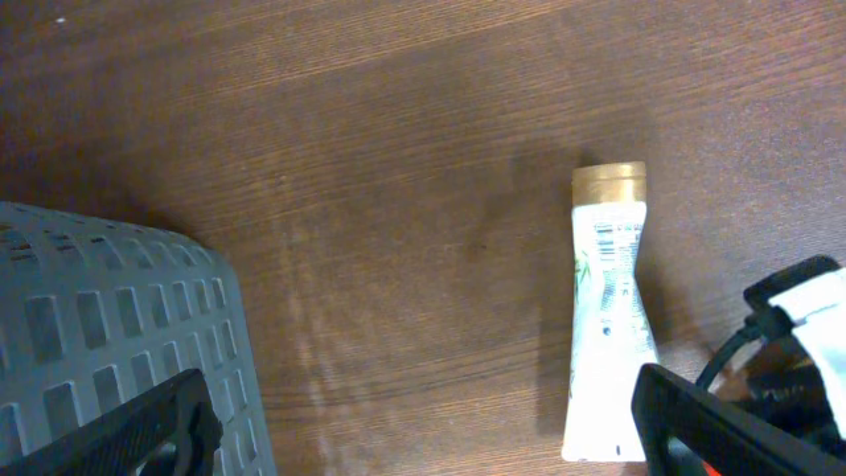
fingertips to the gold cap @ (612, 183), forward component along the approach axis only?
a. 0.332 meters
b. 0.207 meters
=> b.
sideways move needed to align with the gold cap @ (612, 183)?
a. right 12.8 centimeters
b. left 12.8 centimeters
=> a.
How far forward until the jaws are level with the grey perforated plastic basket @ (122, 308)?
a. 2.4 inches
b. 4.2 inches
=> b.
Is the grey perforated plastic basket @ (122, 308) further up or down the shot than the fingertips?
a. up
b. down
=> a.
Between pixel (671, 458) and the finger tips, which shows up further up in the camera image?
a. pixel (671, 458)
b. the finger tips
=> b.
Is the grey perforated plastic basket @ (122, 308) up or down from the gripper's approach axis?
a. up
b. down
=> b.
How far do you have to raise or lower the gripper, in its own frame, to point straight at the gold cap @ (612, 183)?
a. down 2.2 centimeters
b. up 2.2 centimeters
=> a.
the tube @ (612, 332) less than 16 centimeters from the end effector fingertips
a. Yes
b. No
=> b.
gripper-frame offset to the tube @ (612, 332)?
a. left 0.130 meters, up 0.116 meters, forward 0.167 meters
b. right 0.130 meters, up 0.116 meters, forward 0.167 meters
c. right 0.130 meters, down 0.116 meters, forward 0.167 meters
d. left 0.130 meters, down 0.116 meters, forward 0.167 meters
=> c.
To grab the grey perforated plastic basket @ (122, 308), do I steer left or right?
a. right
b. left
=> b.
